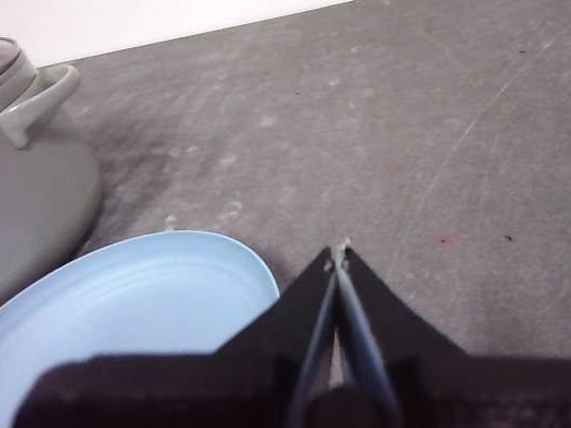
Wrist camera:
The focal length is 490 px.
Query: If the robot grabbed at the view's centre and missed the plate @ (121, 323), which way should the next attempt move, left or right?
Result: left
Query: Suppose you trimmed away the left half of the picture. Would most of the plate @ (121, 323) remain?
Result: no
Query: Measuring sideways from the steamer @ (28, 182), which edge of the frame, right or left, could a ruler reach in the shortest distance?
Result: left
